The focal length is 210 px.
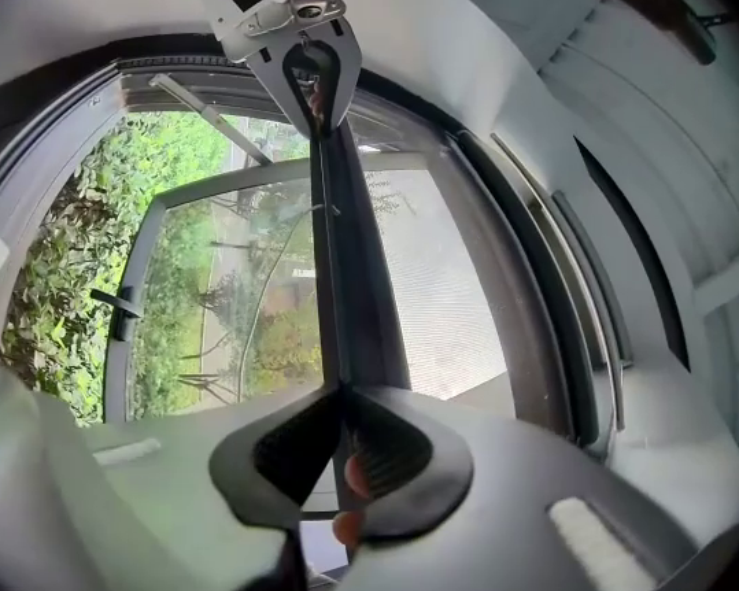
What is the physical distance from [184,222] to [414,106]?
61.5cm

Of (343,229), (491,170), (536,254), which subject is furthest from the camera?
(491,170)

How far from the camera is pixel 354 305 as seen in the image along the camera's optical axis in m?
0.123

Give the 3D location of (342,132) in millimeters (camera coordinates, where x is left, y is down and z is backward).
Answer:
(23, -158, -167)

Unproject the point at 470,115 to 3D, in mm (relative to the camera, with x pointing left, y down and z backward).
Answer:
(-266, -437, -393)

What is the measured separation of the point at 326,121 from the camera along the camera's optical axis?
0.524ft

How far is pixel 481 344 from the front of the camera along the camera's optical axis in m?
0.340

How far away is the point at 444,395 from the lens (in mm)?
315

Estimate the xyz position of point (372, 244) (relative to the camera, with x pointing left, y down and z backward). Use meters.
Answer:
(-0.002, -0.033, -0.132)

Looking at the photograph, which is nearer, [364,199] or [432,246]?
[364,199]

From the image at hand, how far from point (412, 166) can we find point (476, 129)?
0.210 m

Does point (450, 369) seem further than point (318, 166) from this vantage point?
Yes

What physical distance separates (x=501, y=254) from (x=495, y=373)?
21.2 centimetres

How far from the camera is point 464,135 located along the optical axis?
418 millimetres

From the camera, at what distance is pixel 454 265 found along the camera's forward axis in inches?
15.60

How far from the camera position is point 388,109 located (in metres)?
0.334

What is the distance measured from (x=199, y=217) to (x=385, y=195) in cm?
46.2

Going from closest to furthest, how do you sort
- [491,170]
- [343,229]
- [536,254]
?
[343,229] < [536,254] < [491,170]

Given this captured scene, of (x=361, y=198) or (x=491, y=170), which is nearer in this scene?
(x=361, y=198)

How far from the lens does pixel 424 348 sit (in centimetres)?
33.4

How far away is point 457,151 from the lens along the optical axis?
1.387 feet

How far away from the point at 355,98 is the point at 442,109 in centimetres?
21.8

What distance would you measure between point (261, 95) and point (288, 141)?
127 millimetres
